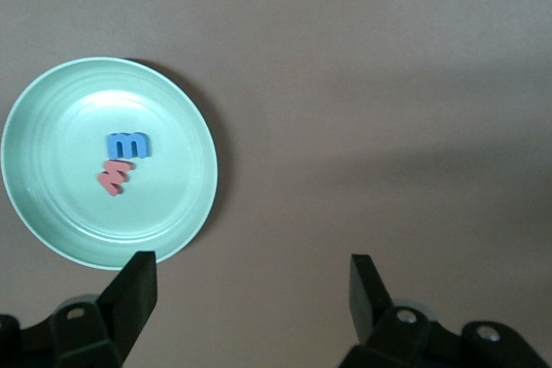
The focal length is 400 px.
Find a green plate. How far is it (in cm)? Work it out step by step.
Pixel: (56, 148)
Edges: (1, 163), (216, 163)
Size in pixels = 216 - 1 = 215 px
Physical size ≈ 19.9 cm
Distance = focal length × physical size / size in pixels = 400 × 19.9 / 215 = 37.0 cm
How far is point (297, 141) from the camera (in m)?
0.380
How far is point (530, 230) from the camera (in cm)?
39.0
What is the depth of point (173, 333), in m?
0.417
